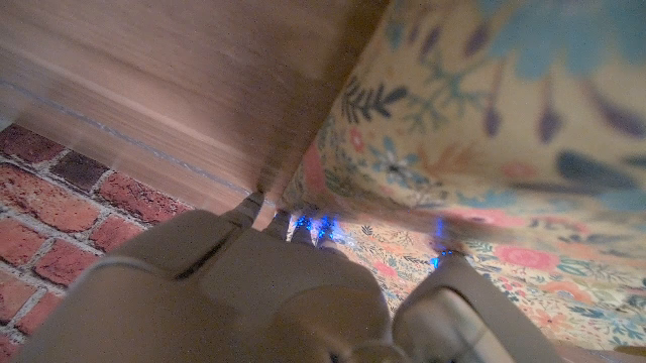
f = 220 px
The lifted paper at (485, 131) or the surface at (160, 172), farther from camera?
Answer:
the surface at (160, 172)
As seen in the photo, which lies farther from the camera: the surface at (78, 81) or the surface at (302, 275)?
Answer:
the surface at (78, 81)
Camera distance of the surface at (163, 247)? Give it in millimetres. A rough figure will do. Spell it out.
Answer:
sixty millimetres
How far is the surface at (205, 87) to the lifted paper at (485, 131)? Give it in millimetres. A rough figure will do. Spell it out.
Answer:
eighty millimetres
